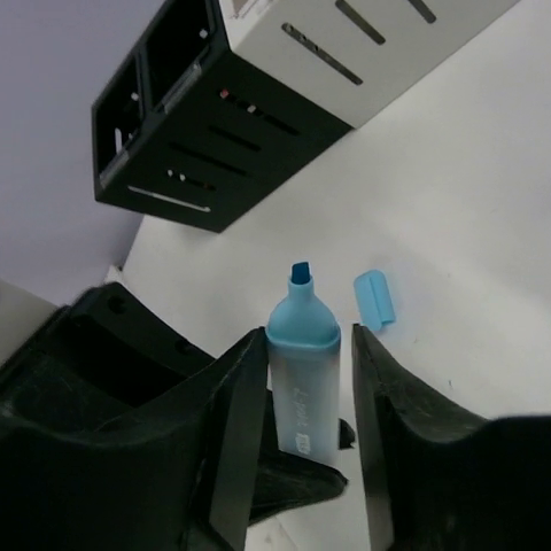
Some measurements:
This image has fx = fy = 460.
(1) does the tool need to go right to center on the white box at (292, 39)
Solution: No.
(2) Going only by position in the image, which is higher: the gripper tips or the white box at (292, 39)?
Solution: The white box at (292, 39).
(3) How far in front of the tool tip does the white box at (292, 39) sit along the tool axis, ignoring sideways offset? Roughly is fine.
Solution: Roughly 21 centimeters.
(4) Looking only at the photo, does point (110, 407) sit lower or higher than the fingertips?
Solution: Lower.
